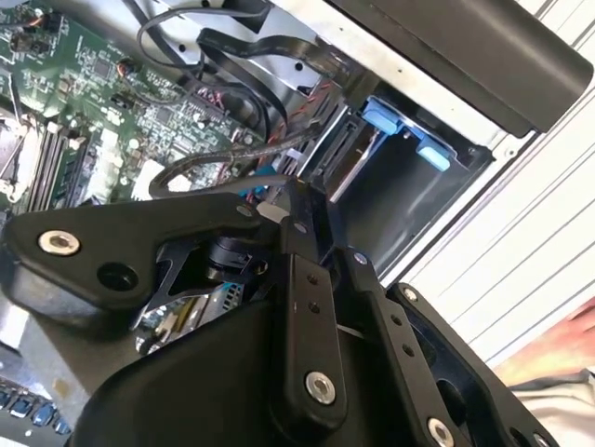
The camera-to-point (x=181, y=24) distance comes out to 0.292 metres.
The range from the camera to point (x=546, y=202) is 0.335 metres.
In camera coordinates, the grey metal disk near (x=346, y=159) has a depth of 0.188 metres.
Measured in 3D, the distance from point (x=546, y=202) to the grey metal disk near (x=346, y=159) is 0.252 metres.
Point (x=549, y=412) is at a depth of 0.685 metres.
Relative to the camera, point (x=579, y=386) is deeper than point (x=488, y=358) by 0.308 metres.
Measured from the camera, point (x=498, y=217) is 0.348 metres away.
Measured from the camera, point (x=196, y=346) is 0.070 metres away.
